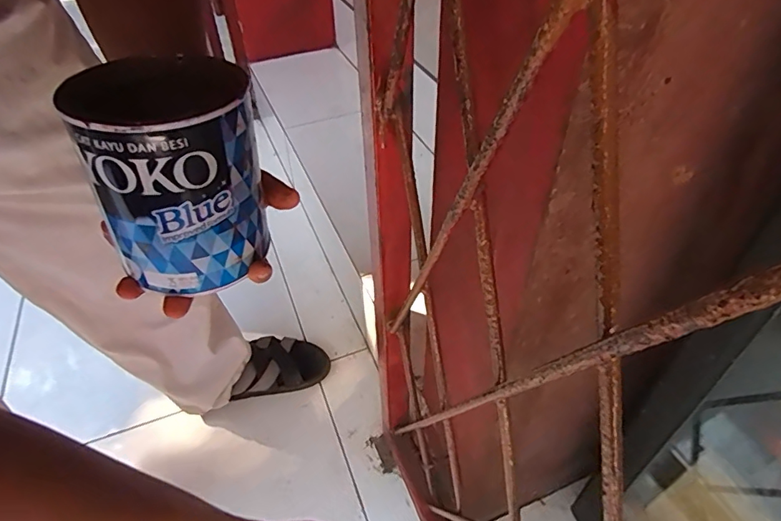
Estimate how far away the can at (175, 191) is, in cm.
30.7
